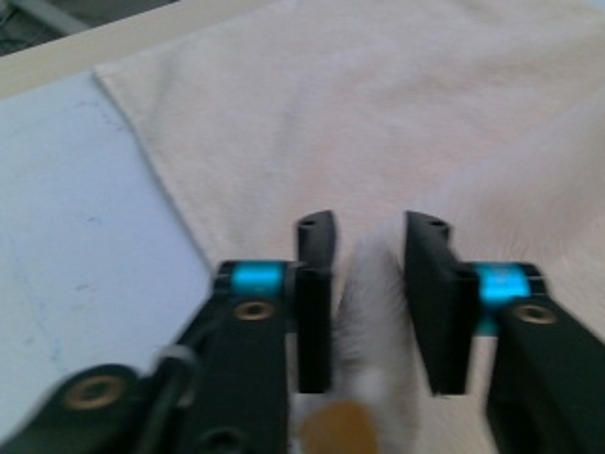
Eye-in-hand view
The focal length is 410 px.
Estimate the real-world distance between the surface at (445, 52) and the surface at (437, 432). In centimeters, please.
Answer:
24.0 centimeters
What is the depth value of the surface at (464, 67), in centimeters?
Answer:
26.5 centimeters
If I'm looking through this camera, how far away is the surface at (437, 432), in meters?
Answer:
0.143 meters
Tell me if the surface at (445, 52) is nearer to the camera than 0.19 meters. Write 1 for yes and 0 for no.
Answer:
0
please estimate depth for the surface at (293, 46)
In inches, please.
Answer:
10.9 inches
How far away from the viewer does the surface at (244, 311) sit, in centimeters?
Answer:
7.1 centimeters
